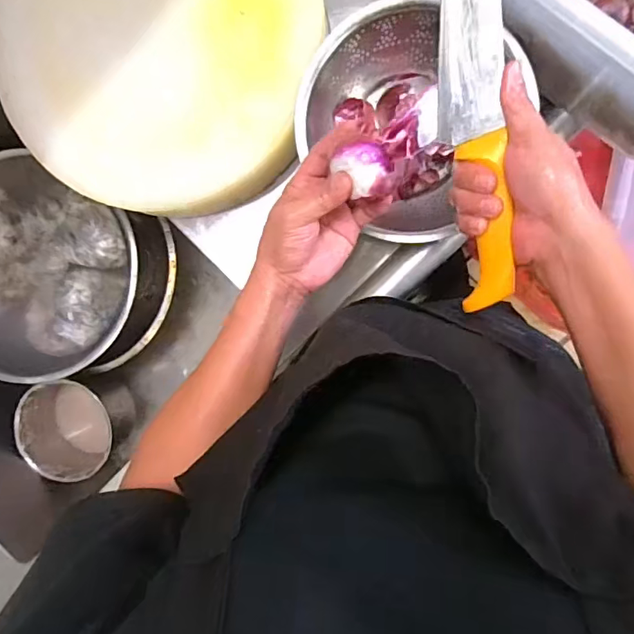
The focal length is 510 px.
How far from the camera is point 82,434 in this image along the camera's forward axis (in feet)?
3.007

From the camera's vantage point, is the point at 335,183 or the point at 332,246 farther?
the point at 332,246

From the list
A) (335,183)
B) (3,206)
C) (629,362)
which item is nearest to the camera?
(629,362)

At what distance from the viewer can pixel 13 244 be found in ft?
2.440

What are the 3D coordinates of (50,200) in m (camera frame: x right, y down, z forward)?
(-0.405, -0.177, 0.748)

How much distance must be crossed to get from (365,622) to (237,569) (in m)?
0.057

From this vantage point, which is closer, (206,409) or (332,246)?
(206,409)

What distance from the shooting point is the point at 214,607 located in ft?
0.665

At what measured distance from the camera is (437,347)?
1.221 feet

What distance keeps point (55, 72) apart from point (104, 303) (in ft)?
1.140

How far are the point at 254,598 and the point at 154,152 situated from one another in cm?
47.0

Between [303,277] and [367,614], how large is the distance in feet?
0.924

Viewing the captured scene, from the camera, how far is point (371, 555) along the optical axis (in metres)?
0.237

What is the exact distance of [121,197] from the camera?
554mm

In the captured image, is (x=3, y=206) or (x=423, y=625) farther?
(x=3, y=206)

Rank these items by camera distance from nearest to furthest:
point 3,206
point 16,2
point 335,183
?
1. point 335,183
2. point 16,2
3. point 3,206

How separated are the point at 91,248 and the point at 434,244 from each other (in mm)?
502

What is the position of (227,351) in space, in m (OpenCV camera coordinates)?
(-0.078, 0.029, 0.431)

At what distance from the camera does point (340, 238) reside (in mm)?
457

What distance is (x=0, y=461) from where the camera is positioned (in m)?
0.770

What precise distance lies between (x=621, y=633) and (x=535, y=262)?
252mm

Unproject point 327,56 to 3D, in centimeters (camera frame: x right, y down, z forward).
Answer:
(0.9, -25.9, 50.3)

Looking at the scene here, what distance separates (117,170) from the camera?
21.48 inches
